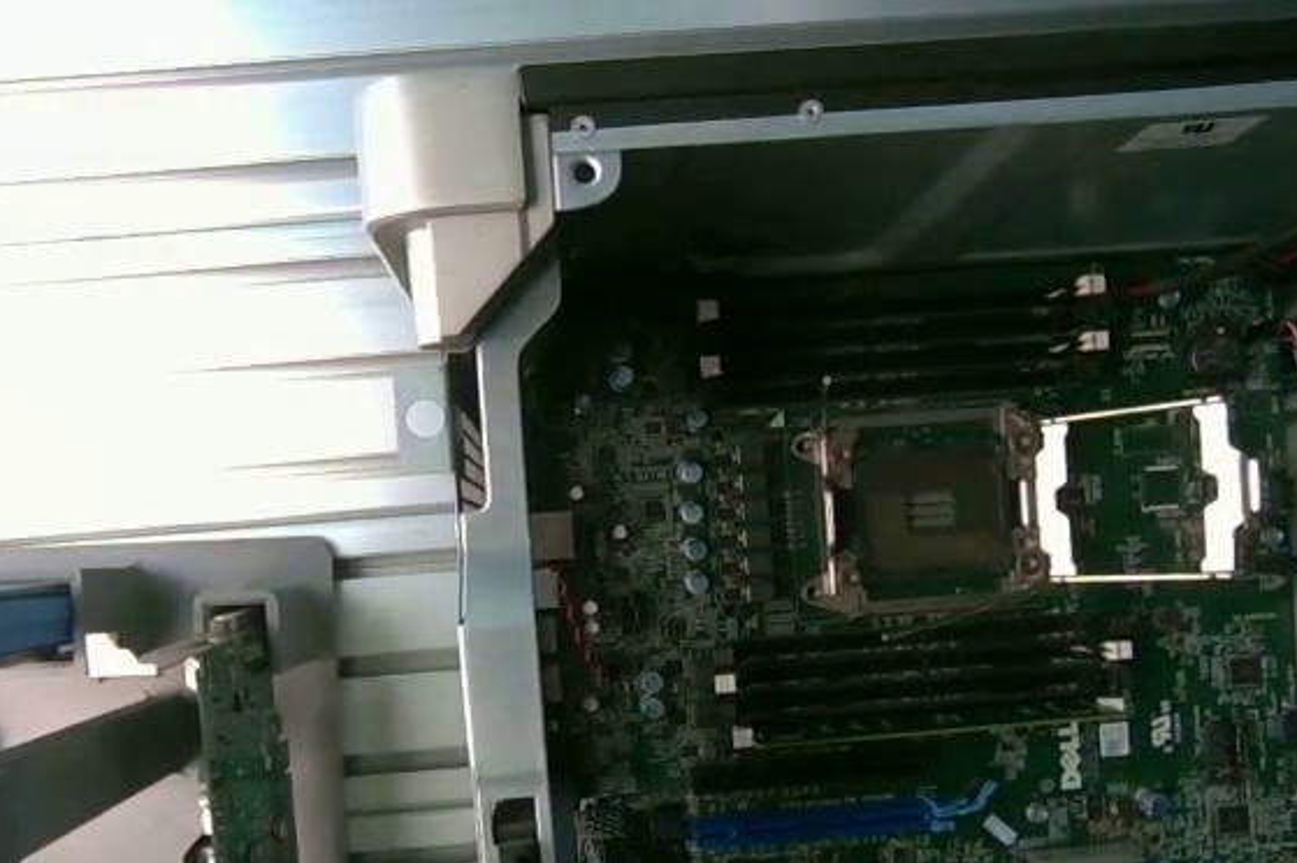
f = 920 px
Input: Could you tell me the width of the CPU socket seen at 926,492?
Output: Around 8.2 centimeters, I'd say.
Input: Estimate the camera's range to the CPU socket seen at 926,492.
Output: Estimated at 34.7 centimeters.
